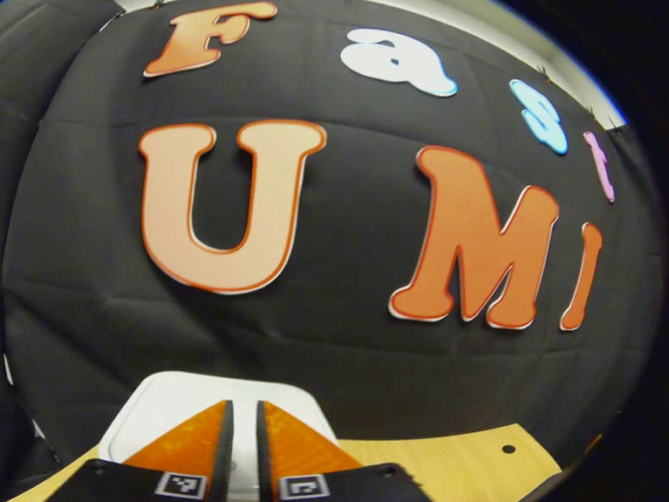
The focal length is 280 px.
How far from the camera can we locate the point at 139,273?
395 mm

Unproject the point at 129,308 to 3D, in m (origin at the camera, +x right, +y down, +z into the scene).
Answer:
(-0.357, 0.116, 0.386)

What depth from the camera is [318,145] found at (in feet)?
1.293

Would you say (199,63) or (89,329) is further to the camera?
(199,63)

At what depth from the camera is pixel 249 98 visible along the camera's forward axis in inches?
16.36

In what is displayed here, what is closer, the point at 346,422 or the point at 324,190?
the point at 324,190

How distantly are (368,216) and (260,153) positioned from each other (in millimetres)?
196

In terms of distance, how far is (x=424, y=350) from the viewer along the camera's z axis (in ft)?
1.513

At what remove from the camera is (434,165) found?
42.2cm

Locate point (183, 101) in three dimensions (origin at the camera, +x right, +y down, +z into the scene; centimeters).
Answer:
(-25.3, -33.2, 40.2)

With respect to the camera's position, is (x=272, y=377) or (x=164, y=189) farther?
(x=272, y=377)

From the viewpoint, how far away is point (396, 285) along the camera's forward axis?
0.434m

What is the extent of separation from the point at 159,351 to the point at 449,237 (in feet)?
1.831

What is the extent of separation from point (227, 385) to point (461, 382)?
1.574 feet

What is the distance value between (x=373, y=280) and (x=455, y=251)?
0.151 metres

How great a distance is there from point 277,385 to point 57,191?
574 mm

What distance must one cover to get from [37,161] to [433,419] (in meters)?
1.109

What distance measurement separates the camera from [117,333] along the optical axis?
0.380 meters

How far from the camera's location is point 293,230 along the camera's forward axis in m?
0.412

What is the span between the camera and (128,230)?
38.9 cm

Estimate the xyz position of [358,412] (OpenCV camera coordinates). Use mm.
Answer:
(75, 365, 487)
